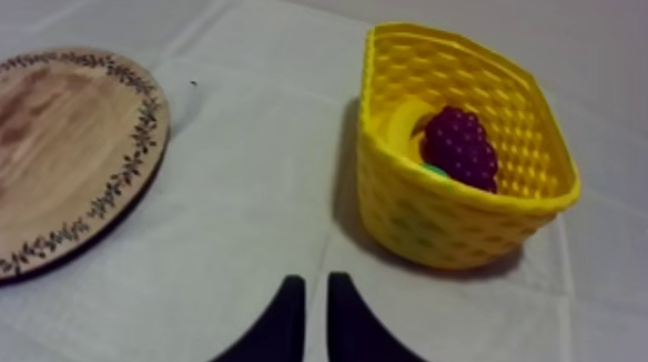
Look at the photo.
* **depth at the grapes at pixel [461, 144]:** 38.5 cm
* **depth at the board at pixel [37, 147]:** 33.3 cm
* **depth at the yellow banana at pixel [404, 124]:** 42.3 cm
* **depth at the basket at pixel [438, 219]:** 27.9 cm
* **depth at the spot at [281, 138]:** 40.4 cm
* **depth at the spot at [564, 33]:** 55.7 cm
